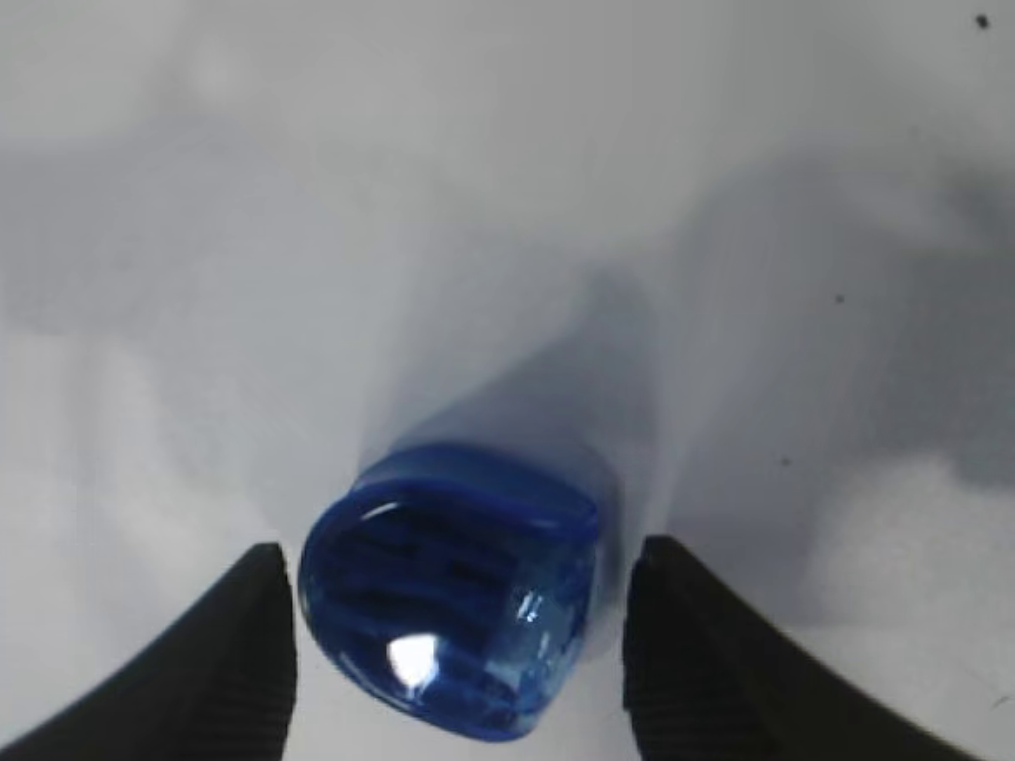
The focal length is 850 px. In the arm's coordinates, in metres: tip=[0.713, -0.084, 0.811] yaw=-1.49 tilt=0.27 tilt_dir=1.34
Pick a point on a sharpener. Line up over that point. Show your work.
Sharpener: at (453, 591)
Going straight down, the gripper lands at: (452, 563)
Error right in the image ~ 0.001 m
Error up in the image ~ -0.001 m
Image right, in the arm's axes = (cos(yaw), sin(yaw)) = (cos(-1.49), sin(-1.49)) = (0.081, -0.997)
Image up, in the arm's axes = (-sin(yaw), cos(yaw)) = (0.997, 0.081)
Move = error right * image right + error up * image up = 0.001 * (0.081, -0.997) + (-0.001) * (0.997, 0.081) = (-0.001, -0.001) m
Target = tip + move = (0.713, -0.084) + (-0.001, -0.001) = (0.712, -0.085) m
Length of the move = sqrt((-0.001)**2 + (-0.001)**2) = 0.001 m
Lined up before the move (within 0.02 m)? 0.001 < 0.02, so yes
